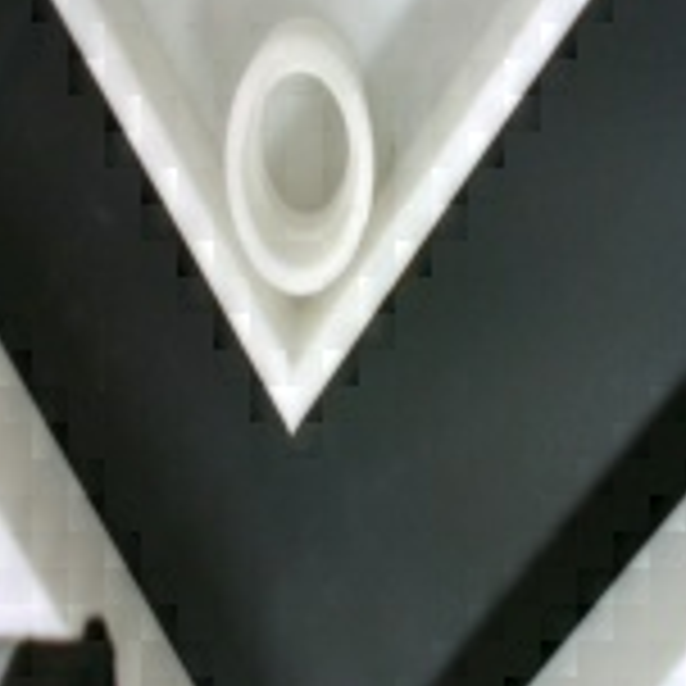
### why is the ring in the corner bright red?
it's not red, it's white

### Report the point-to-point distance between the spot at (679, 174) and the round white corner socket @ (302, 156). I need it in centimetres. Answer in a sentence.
Taking depth into account, the spot at (679, 174) and the round white corner socket @ (302, 156) are 10 centimeters apart.

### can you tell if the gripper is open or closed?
no, not enough of the gripper is visible to tell.

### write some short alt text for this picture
a close-up of a white ring-shaped piece tucked into the pointed corner of a white frame, against a dark surface.

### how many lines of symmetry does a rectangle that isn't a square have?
it has two lines of symmetry.

